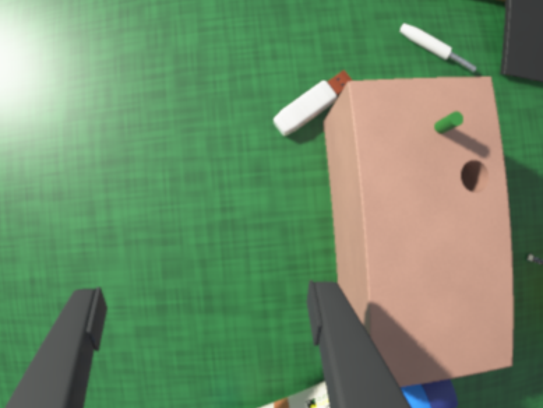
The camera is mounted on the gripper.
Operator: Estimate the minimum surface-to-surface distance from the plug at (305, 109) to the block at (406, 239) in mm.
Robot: 5 mm
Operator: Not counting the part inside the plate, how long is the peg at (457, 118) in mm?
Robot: 16 mm
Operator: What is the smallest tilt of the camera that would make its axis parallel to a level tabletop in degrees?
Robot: 88°
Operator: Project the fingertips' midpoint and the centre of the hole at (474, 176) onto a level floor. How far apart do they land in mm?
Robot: 106 mm
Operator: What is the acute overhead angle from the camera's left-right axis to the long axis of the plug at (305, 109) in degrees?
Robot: 36°
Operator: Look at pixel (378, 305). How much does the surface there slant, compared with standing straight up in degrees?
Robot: 90°
